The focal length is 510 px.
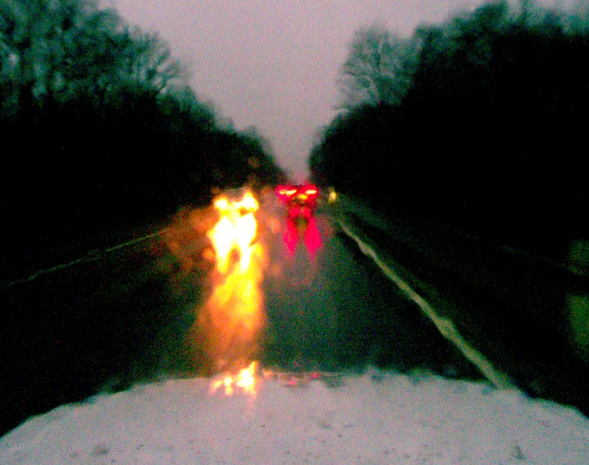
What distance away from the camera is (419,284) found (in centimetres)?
803

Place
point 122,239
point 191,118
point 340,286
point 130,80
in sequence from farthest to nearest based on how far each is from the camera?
point 191,118, point 130,80, point 122,239, point 340,286

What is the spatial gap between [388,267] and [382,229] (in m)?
8.13

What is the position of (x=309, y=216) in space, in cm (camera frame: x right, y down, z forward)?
(79, -78, 2570)

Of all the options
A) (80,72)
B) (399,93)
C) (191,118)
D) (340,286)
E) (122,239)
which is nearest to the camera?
(340,286)

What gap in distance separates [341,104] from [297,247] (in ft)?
84.9

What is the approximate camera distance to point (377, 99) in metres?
46.9

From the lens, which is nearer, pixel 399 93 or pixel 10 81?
pixel 10 81

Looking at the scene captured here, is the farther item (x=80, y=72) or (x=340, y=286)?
(x=80, y=72)

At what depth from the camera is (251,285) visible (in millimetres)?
7790

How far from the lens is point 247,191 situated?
28352 mm

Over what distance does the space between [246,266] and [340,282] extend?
7.15 ft

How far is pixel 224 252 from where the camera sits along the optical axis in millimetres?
11688

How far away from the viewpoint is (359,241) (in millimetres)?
13143

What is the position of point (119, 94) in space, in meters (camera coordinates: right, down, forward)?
(-8.70, -6.77, 24.76)

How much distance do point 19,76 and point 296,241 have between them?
1608 cm

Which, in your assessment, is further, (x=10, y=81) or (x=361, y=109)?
(x=361, y=109)

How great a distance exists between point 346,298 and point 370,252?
453 centimetres

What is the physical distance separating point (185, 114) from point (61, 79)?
15613 mm

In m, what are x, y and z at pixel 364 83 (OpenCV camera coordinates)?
(6.42, -13.48, 45.38)

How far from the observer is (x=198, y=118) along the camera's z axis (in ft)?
148

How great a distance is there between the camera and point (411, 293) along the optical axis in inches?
277

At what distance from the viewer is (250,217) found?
28.4m
